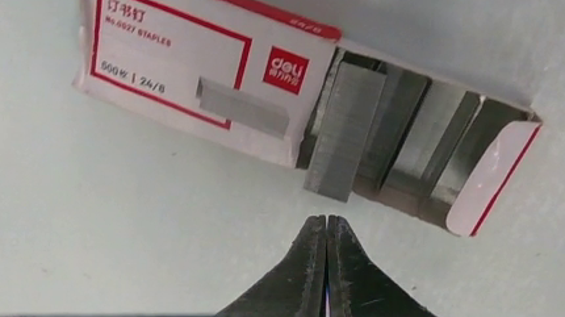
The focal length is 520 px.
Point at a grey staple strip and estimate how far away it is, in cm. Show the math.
Pixel: (225, 101)
Edges: (198, 91), (288, 125)
Apparent size = sqrt((288 - 198)^2 + (125 - 91)^2) = 96 px
Actual size: about 2.5 cm
Depth = focal length * actual size / apparent size = 520 * 2.5 / 96 = 13.5 cm
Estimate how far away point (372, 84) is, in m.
0.125
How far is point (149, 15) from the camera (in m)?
0.125
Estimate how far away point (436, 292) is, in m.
0.164
